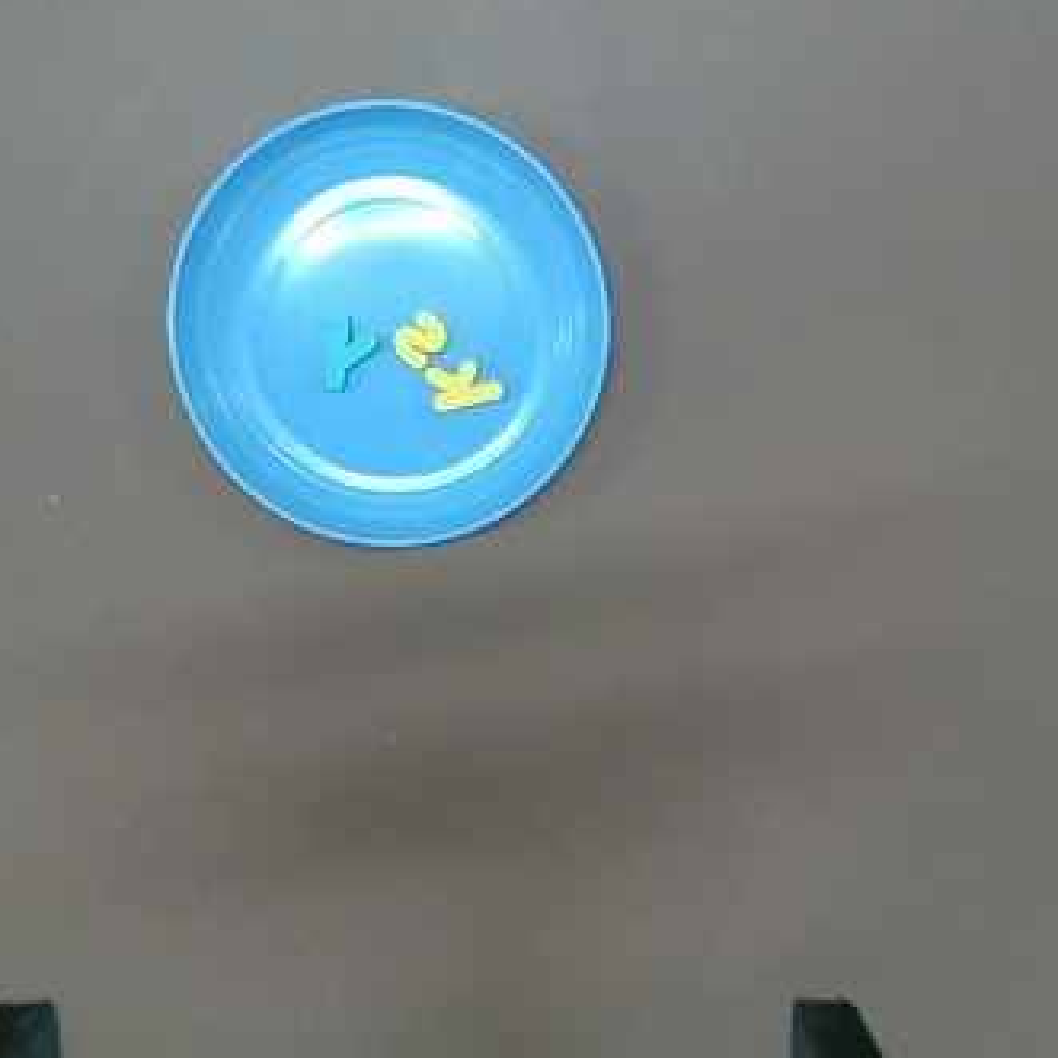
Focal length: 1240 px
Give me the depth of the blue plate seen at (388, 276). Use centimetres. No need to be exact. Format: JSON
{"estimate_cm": 57}
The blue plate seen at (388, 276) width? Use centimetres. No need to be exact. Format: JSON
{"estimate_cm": 20}
